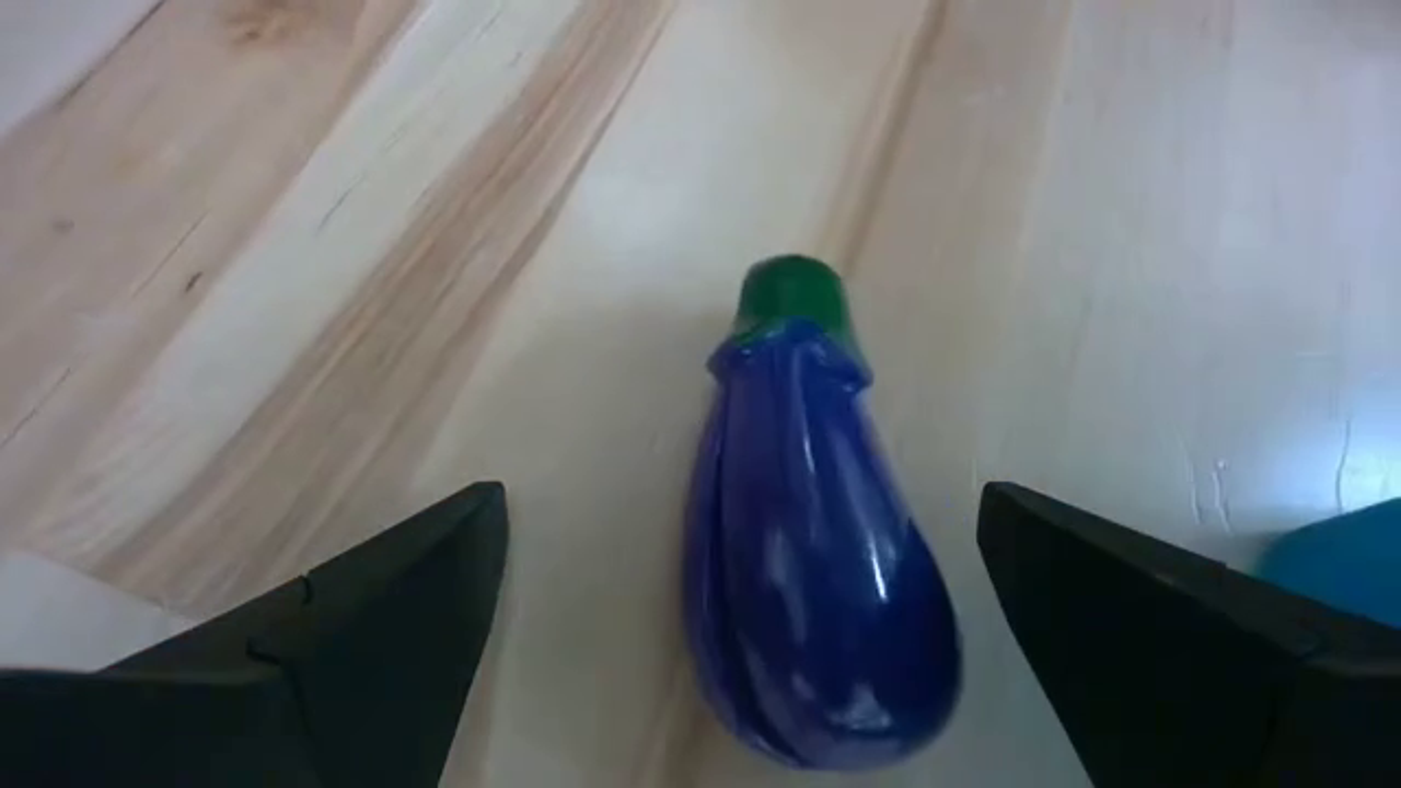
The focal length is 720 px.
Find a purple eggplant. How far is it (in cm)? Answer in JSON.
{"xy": [815, 546], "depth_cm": 9.1}
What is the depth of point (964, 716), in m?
0.11
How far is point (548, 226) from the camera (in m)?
0.13
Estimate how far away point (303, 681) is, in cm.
5.9
